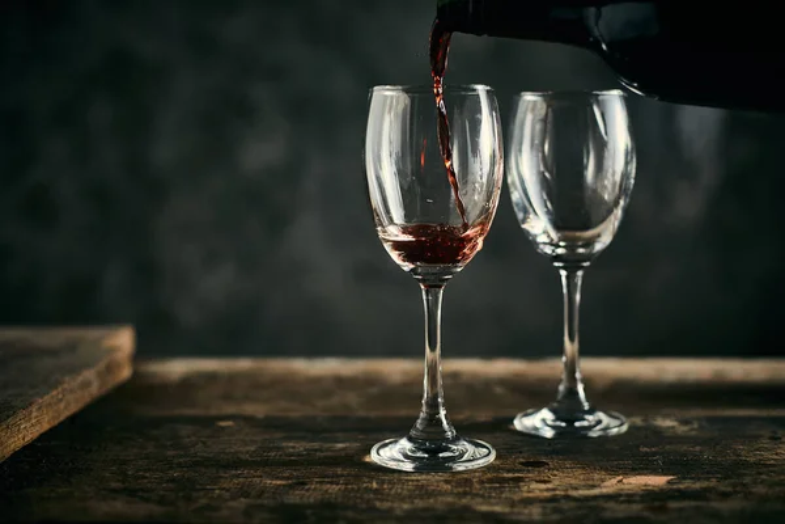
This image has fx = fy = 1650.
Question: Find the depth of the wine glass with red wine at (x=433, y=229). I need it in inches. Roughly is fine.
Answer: 33 in.

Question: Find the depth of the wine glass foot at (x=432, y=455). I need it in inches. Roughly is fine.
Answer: 33 in.

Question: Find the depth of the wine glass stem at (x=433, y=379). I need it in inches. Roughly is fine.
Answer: 34 in.

